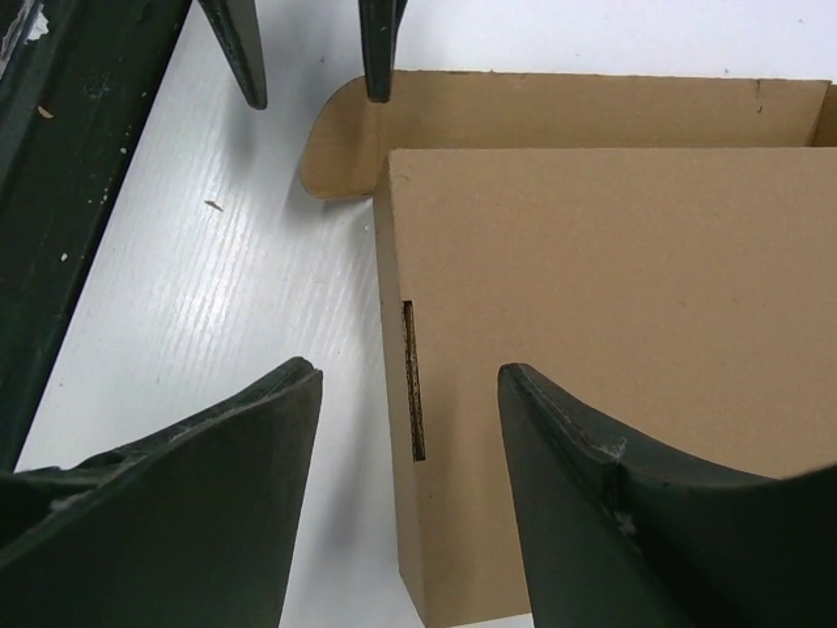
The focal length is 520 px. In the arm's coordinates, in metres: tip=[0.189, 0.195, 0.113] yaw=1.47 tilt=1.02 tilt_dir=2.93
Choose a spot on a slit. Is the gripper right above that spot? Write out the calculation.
Slit: pixel (413, 391)
Going straight down, the gripper lands at: (371, 377)
Gap right in the image ≈ 0.010 m
Gap up in the image ≈ -0.006 m
Image right, in the arm's axes = (cos(yaw), sin(yaw)) = (cos(1.47), sin(1.47)) = (0.101, 0.995)
Image up, in the arm's axes = (-sin(yaw), cos(yaw)) = (-0.995, 0.101)
Move = gap right × image right + gap up × image up = 0.010 × (0.101, 0.995) + (-0.006) × (-0.995, 0.101) = (0.007, 0.009) m
Target = tip + move = (0.189, 0.195) + (0.007, 0.009) = (0.196, 0.204) m
Length of the move = √(0.007² + 0.009²) = 0.011 m
Lined up (within 0.02 m)? 0.011 < 0.02, so yes
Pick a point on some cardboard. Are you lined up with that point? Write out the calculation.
Cardboard: pixel (661, 280)
Going straight down, the gripper lands at: (371, 377)
Gap right in the image ≈ 0.115 m
Gap up in the image ≈ 0.041 m
Image right, in the arm's axes = (cos(yaw), sin(yaw)) = (cos(1.47), sin(1.47)) = (0.101, 0.995)
Image up, in the arm's axes = (-sin(yaw), cos(yaw)) = (-0.995, 0.101)
Move = gap right × image right + gap up × image up = 0.115 × (0.101, 0.995) + 0.041 × (-0.995, 0.101) = (-0.029, 0.119) m
Target = tip + move = (0.189, 0.195) + (-0.029, 0.119) = (0.160, 0.314) m
Length of the move = √((-0.029)² + 0.119²) = 0.122 m
Lined up (within 0.02 m)? 0.122 ≥ 0.02, so no
